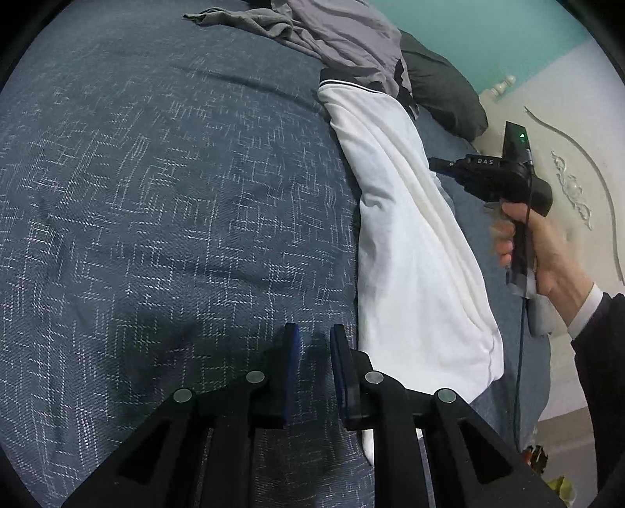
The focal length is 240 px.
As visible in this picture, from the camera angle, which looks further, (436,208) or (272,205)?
(436,208)

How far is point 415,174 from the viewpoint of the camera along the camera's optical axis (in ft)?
0.779

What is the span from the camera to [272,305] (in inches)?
5.37

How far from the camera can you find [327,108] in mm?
233

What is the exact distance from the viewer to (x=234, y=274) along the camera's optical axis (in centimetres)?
12.7

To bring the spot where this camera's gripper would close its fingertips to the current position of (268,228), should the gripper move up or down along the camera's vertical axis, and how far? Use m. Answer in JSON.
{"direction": "up", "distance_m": 0.058}

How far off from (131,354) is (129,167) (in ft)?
0.342

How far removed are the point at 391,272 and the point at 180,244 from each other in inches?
5.55

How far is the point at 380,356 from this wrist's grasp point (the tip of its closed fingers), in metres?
0.060

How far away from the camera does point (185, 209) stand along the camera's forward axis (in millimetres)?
119

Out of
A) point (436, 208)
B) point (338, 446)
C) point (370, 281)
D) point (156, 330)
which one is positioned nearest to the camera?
point (156, 330)

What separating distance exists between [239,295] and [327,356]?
2.61 inches

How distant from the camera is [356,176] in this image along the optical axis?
0.692ft

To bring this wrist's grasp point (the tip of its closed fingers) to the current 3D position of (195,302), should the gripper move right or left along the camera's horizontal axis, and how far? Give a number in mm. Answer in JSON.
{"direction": "left", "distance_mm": 58}

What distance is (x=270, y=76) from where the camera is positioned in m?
0.204

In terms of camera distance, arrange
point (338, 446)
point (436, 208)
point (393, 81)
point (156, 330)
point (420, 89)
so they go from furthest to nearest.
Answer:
1. point (420, 89)
2. point (393, 81)
3. point (436, 208)
4. point (338, 446)
5. point (156, 330)

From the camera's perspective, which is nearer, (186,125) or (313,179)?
(186,125)

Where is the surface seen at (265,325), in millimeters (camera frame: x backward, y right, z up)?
(-130, -26, -33)

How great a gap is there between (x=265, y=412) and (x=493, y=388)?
36.7cm

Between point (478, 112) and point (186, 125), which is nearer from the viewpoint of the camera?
point (186, 125)

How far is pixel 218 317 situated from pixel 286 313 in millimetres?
40

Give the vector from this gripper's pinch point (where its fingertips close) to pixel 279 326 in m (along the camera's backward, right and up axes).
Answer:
(-0.004, -0.018, 0.000)

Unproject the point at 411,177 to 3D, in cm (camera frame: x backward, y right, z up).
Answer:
(-22.8, 10.6, 9.4)

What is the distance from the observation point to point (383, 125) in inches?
9.22

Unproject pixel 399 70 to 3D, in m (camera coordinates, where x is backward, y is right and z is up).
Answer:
(-0.424, 0.219, 0.492)

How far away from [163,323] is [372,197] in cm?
17.9

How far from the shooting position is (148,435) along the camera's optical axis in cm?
4.2
